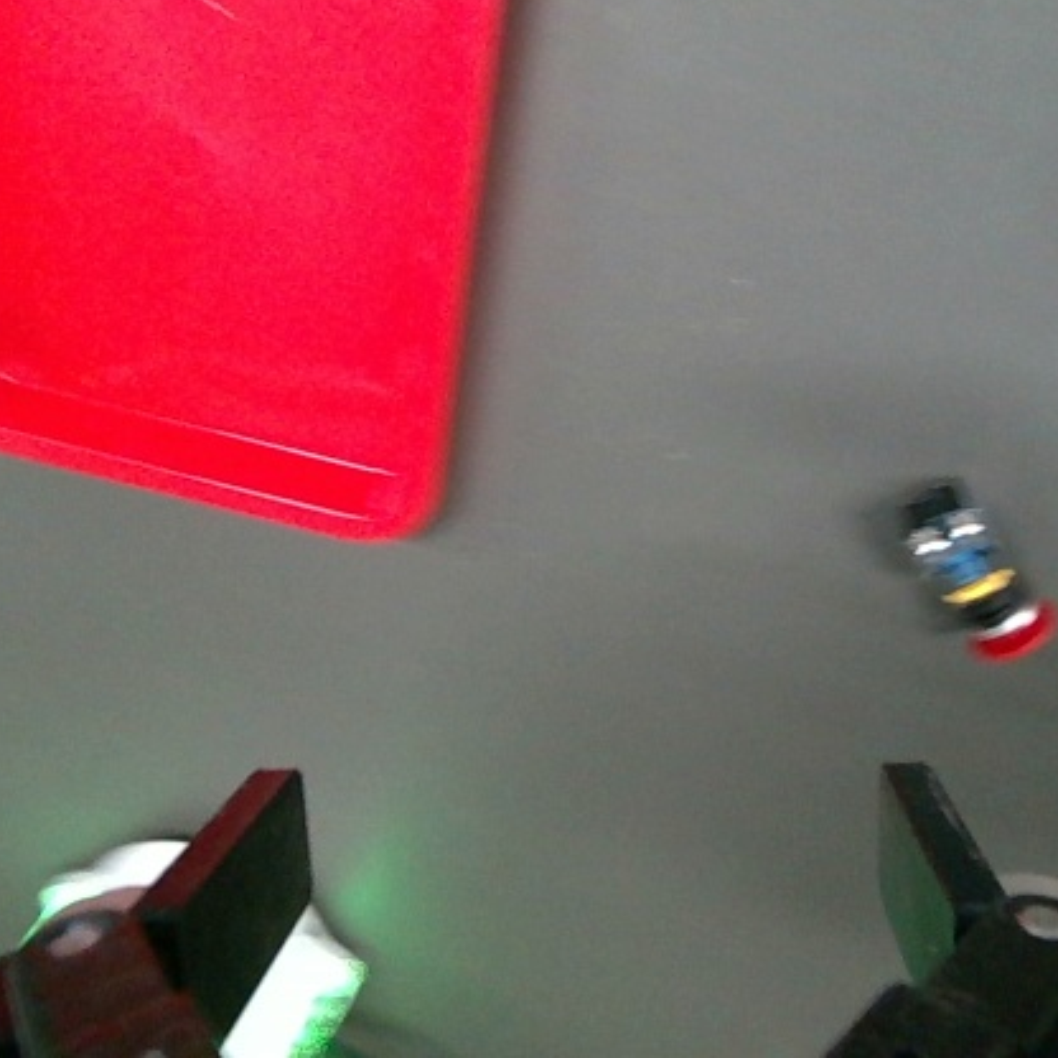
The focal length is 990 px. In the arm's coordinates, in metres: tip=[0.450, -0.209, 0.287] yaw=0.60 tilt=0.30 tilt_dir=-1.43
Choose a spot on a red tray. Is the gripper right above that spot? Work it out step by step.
Red tray: at (174, 77)
Going straight down, the gripper lands at: (721, 369)
Gap right in the picture ≈ -0.234 m
Gap up in the picture ≈ 0.129 m
Picture right, in the arm's axes = (cos(yaw), sin(yaw)) = (cos(0.60), sin(0.60)) = (0.825, 0.565)
Picture up, in the arm's axes = (-sin(yaw), cos(yaw)) = (-0.565, 0.825)
Move = gap right * picture right + gap up * picture up = -0.234 * (0.825, 0.565) + 0.129 * (-0.565, 0.825) = (-0.266, -0.026) m
New position = tip + move = (0.450, -0.209) + (-0.266, -0.026) = (0.184, -0.235) m
Length of the move = sqrt((-0.266)^2 + (-0.026)^2) = 0.267 m
Lined up (within 0.02 m)? 0.267 >= 0.02, so no
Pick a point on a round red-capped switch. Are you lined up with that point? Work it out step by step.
Round red-capped switch: at (1033, 637)
Going straight down, the gripper lands at: (721, 369)
Gap right in the picture ≈ 0.143 m
Gap up in the picture ≈ -0.118 m
Picture right, in the arm's axes = (cos(yaw), sin(yaw)) = (cos(0.60), sin(0.60)) = (0.825, 0.565)
Picture up, in the arm's axes = (-sin(yaw), cos(yaw)) = (-0.565, 0.825)
Move = gap right * picture right + gap up * picture up = 0.143 * (0.825, 0.565) + (-0.118) * (-0.565, 0.825) = (0.185, -0.017) m
New position = tip + move = (0.450, -0.209) + (0.185, -0.017) = (0.635, -0.226) m
Length of the move = sqrt(0.185^2 + (-0.017)^2) = 0.186 m
Lined up (within 0.02 m)? 0.186 >= 0.02, so no
